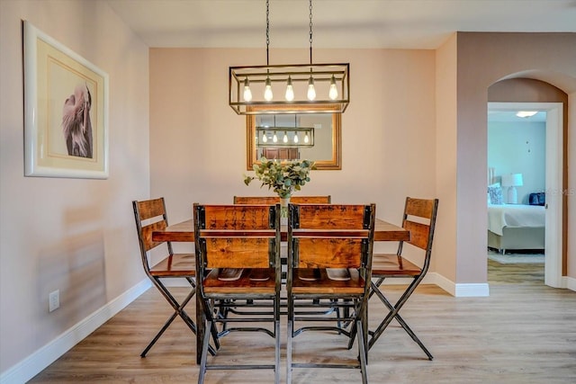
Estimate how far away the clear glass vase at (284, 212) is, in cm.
209.8
